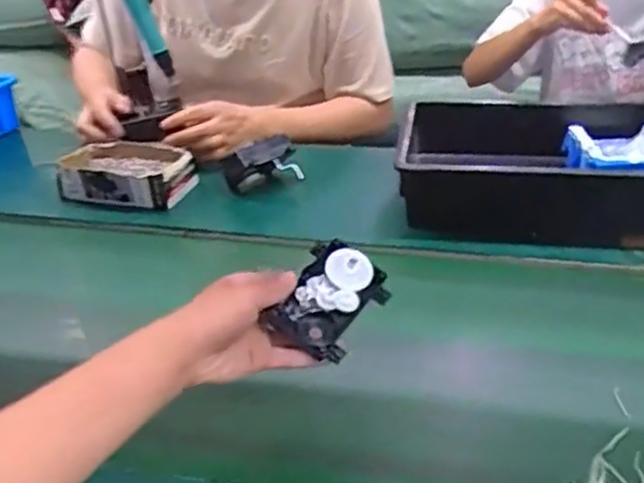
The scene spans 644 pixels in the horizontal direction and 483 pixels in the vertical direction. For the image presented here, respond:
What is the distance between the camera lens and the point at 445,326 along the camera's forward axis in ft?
2.46

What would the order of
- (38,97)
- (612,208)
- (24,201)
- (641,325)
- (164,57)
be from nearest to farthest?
(641,325), (612,208), (24,201), (164,57), (38,97)

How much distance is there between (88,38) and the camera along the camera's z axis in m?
1.60

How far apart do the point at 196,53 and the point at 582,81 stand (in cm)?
76.0

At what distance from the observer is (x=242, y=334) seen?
1.868ft

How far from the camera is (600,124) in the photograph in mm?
1072

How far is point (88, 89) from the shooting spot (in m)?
1.39

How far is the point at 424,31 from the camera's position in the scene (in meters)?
1.75

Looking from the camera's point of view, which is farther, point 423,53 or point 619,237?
point 423,53

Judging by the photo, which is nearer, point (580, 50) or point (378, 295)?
point (378, 295)

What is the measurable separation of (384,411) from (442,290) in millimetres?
204

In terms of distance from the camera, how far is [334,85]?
133.6cm

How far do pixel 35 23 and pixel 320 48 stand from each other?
1054 mm

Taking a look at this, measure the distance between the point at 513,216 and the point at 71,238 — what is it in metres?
0.62

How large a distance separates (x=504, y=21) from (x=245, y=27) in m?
0.52

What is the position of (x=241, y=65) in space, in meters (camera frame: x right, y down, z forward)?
(-0.149, -0.327, 1.333)

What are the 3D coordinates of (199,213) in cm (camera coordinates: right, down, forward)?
(-17.7, -4.0, 102.8)

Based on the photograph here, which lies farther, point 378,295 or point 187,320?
point 378,295

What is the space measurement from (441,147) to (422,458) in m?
0.64

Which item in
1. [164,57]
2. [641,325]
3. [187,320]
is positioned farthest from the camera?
[164,57]

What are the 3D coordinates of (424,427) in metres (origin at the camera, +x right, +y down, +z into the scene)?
(0.091, 0.166, 0.619)

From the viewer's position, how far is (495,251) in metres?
0.87

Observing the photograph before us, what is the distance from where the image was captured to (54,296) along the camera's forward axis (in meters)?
0.91
